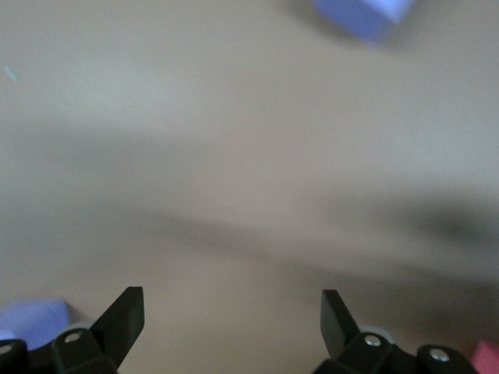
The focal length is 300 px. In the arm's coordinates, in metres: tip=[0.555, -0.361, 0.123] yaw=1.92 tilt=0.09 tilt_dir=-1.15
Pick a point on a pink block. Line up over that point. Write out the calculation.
Pink block: pixel (486, 358)
Spot straight below the gripper: (252, 243)
Gap right in the picture ≈ 0.213 m
Gap up in the picture ≈ -0.107 m
Picture right, in the arm's axes = (cos(yaw), sin(yaw)) = (cos(1.92), sin(1.92)) = (-0.342, 0.940)
Picture up, in the arm's axes = (-sin(yaw), cos(yaw)) = (-0.940, -0.342)
Move = gap right × picture right + gap up × picture up = 0.213 × (-0.342, 0.940) + (-0.107) × (-0.940, -0.342) = (0.028, 0.237) m
Target = tip + move = (0.555, -0.361) + (0.028, 0.237) = (0.583, -0.124) m
Length of the move = √(0.028² + 0.237²) = 0.239 m
Lined up before moving (within 0.02 m)? 0.239 ≥ 0.02, so no
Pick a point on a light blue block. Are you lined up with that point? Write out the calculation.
Light blue block: pixel (35, 321)
Spot straight below the gripper: (252, 243)
Gap right in the picture ≈ -0.213 m
Gap up in the picture ≈ -0.074 m
Picture right, in the arm's axes = (cos(yaw), sin(yaw)) = (cos(1.92), sin(1.92)) = (-0.342, 0.940)
Picture up, in the arm's axes = (-sin(yaw), cos(yaw)) = (-0.940, -0.342)
Move = gap right × picture right + gap up × picture up = -0.213 × (-0.342, 0.940) + (-0.074) × (-0.940, -0.342) = (0.142, -0.175) m
Target = tip + move = (0.555, -0.361) + (0.142, -0.175) = (0.697, -0.536) m
Length of the move = √(0.142² + (-0.175)²) = 0.225 m
Lined up (within 0.02 m)? 0.225 ≥ 0.02, so no
